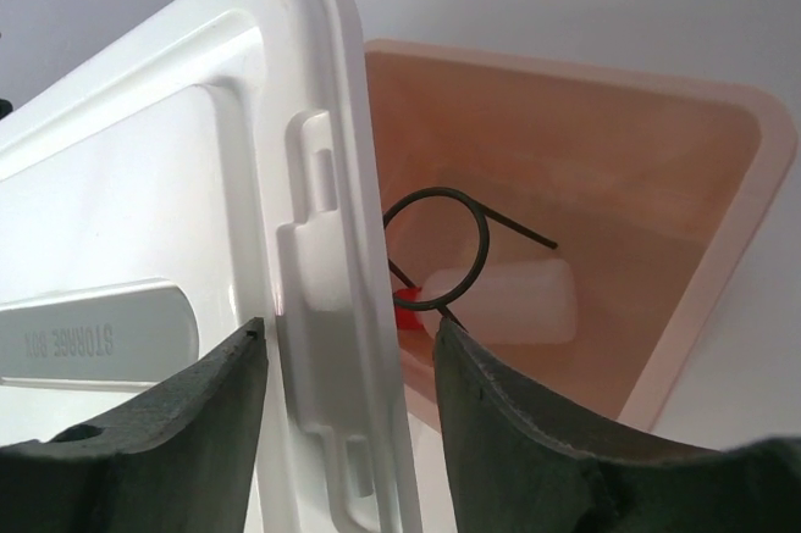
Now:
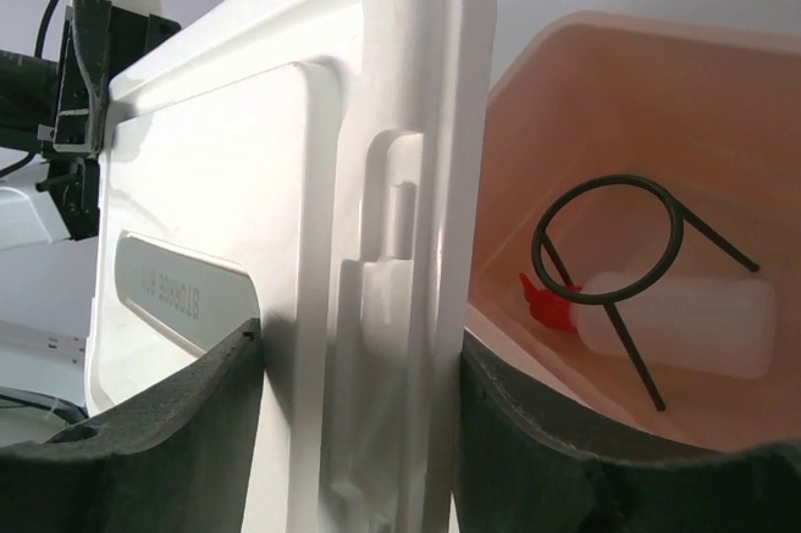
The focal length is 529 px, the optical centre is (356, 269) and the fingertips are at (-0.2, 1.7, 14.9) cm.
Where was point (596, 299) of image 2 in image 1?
[433, 304]
